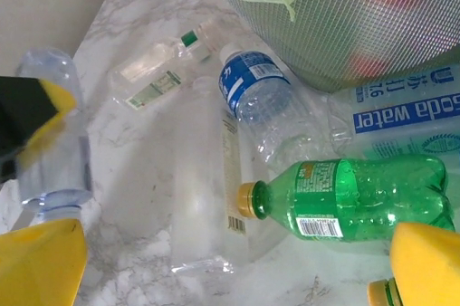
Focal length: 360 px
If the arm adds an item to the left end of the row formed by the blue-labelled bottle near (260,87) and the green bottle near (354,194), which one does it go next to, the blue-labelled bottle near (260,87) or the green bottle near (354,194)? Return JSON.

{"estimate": "the blue-labelled bottle"}

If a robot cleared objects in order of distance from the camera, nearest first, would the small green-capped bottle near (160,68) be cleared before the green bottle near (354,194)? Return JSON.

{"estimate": "no"}

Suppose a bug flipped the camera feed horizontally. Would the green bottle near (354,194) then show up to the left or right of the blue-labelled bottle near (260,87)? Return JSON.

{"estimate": "left"}

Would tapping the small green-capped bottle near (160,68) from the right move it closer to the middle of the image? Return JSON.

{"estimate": "no"}

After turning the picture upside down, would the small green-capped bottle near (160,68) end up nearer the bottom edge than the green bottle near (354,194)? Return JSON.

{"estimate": "yes"}

